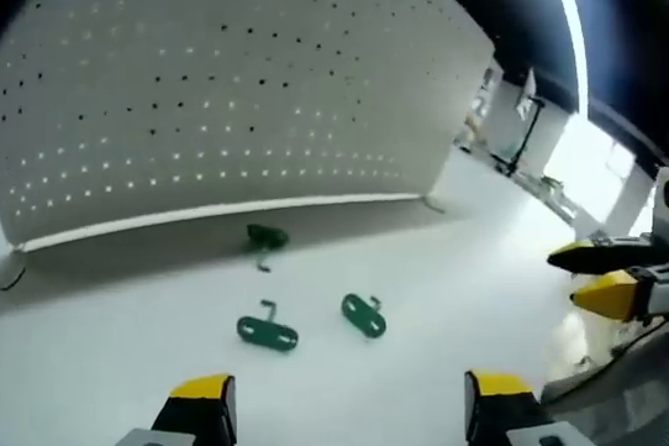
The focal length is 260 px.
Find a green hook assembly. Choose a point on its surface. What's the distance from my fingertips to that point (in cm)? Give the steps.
Where the fingertips would meet: at (342, 354), depth ≈ 12.4 cm
Green hook assembly: at (363, 314), depth ≈ 21.2 cm
Forward = object depth − fingertip depth = 21.2 − 12.4 = 8.8 cm
Right of the fingertips ≈ 1.6 cm
Down from the fingertips ≈ 0.0 cm
Total distance = √(forward² + right² + down²) = √(8.8² + 1.6² + 0.0²) = 8.9 cm
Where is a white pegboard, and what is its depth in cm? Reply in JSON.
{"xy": [163, 80], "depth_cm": 14.8}
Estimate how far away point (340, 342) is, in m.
0.202
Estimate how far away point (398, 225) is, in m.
0.389
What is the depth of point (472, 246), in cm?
42.5
